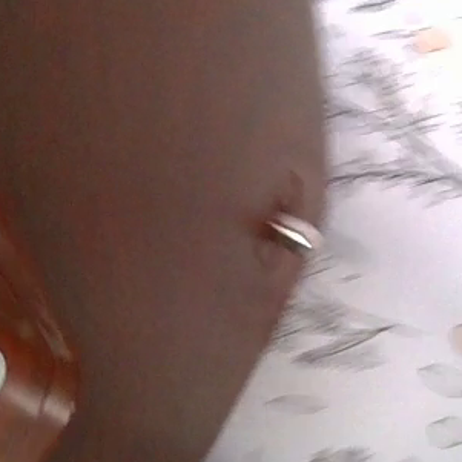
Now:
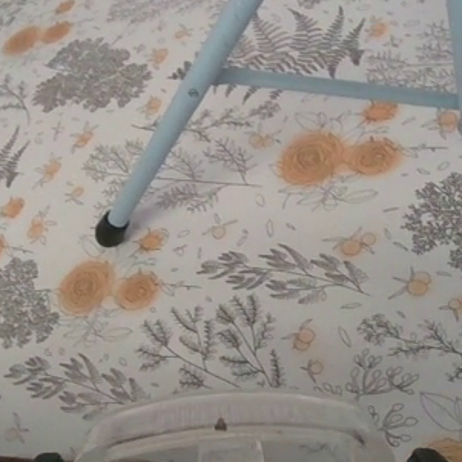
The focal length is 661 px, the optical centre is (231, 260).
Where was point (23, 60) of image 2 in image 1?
out of view
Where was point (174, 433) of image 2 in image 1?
moved
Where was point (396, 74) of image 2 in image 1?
out of view
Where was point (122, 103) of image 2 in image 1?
out of view
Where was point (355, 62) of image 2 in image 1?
out of view
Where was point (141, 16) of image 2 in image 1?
out of view
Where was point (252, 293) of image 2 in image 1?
out of view
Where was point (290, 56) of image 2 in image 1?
out of view
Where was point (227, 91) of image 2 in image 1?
out of view
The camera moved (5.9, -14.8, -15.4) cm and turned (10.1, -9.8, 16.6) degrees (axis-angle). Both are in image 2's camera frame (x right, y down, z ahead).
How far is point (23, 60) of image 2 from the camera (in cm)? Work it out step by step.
Same point in image 1: out of view, so can't triangulate
Estimated depth ~ 62.5 cm
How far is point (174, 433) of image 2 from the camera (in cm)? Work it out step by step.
Same point in image 1: it moved, so can't triangulate
Estimated depth ~ 10.3 cm
